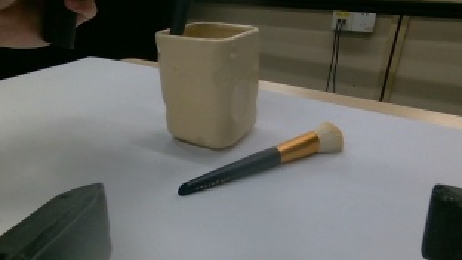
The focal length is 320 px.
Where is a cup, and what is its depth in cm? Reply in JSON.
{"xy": [209, 83], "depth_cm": 28.7}
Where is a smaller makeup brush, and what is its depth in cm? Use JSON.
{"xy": [264, 163], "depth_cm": 29.3}
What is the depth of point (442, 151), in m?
0.32
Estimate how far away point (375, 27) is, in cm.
131.4
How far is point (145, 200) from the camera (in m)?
0.27
